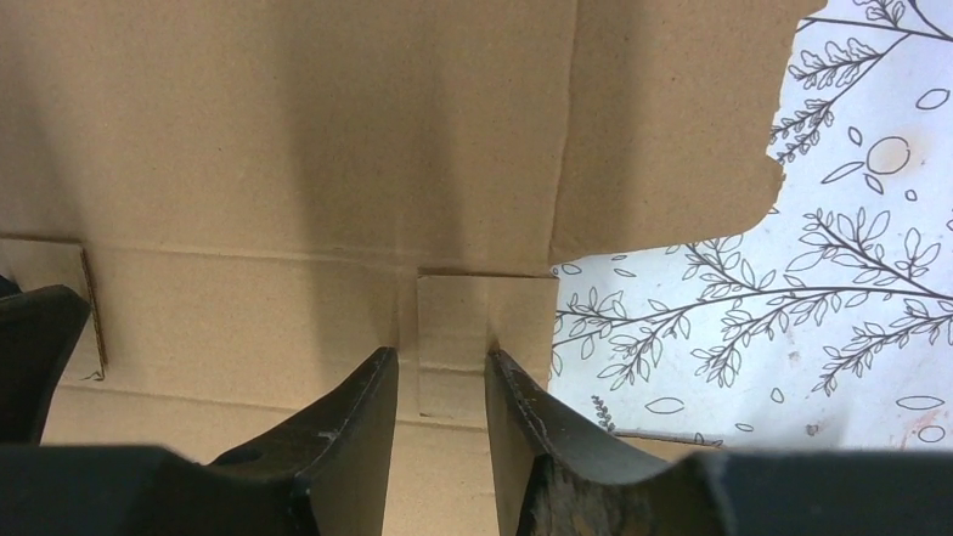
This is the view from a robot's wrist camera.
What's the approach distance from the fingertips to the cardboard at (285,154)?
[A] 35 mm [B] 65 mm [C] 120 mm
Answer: [A] 35 mm
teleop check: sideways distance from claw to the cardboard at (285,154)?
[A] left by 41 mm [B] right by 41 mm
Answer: [A] left by 41 mm
